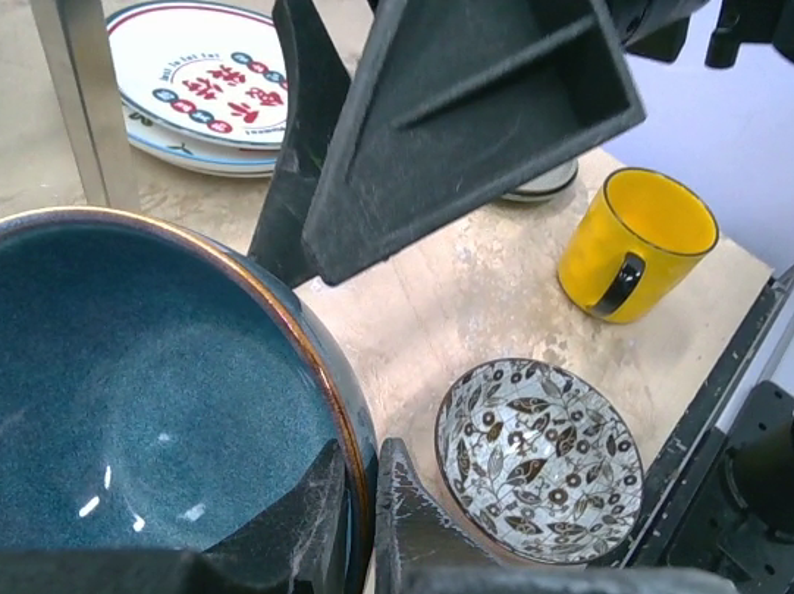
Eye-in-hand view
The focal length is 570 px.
Looking at the small grey-patterned bowl at (536,451), how wide is it (cm)?
Approx. 11.6 cm.
Set the gripper width for the yellow cup at (658,250): how wide is it (cm)?
Approx. 8.3 cm.
Check which of the small grey-patterned bowl at (536,451) and the blue bowl at (132,389) is farther from the camera.
The small grey-patterned bowl.
